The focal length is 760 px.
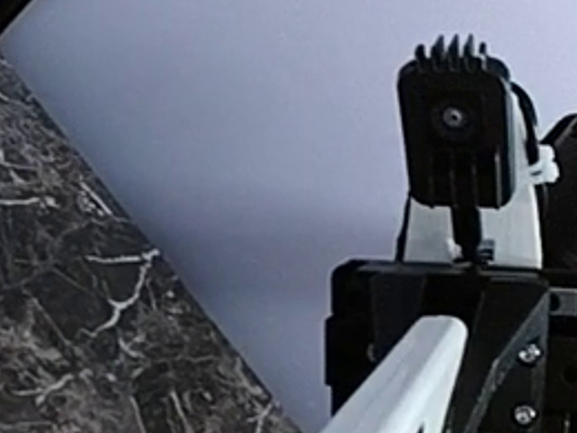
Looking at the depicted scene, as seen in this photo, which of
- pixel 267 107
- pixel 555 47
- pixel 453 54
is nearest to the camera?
pixel 453 54

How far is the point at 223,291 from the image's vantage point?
0.768m

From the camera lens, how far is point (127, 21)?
758 millimetres

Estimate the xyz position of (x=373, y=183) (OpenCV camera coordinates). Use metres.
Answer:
(0.081, -0.032, 0.724)

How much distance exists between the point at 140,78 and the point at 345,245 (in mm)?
266

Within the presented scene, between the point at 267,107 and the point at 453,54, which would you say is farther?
the point at 267,107

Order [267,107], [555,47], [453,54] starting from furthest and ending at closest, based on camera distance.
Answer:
1. [267,107]
2. [555,47]
3. [453,54]

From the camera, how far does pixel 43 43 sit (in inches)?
30.76

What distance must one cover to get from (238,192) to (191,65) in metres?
0.135

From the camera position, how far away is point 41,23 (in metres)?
0.779

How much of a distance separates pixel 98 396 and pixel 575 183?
1.075 feet

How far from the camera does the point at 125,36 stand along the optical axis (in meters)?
0.759

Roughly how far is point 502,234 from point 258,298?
516mm

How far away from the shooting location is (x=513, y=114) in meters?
0.236

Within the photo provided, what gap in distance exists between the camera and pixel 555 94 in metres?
0.674

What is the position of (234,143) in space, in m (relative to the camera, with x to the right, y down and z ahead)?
(-0.053, -0.072, 0.747)

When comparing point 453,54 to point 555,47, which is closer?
point 453,54

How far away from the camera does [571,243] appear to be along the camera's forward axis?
0.315 m

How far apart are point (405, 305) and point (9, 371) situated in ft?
0.899

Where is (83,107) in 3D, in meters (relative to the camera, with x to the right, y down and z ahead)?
(-0.214, -0.117, 0.779)

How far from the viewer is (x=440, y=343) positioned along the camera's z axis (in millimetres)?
199

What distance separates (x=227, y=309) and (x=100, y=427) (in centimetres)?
31.5
